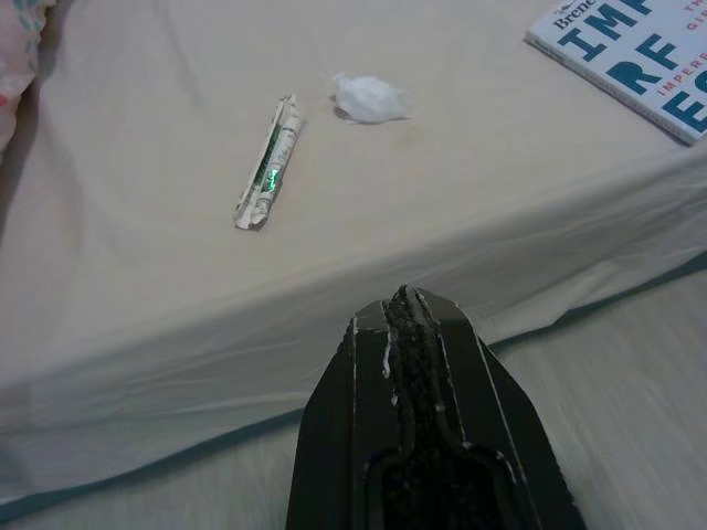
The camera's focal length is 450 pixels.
**Question:** Need depth of the spot at (x=219, y=245) from the camera. A rough figure will do. Tell me briefly.
**Answer:** In camera coordinates, the spot at (x=219, y=245) has a depth of 24 centimetres.

**Question:** Check: the spot at (x=402, y=163) nearer than 10 centimetres to camera? Reply YES or NO.
**Answer:** NO.

**Question:** What's the z-distance of the spot at (x=172, y=63) from the camera? A rough figure will do. Tell me briefly.
**Answer:** The estimated depth of the spot at (x=172, y=63) from the camera is 31 centimetres.

**Question:** Work out how far the spot at (x=488, y=193) is from the camera's viewpoint. A rough figure will do. Tell me briefly.
**Answer:** From where the picture was taken, the spot at (x=488, y=193) is about 25 centimetres away.

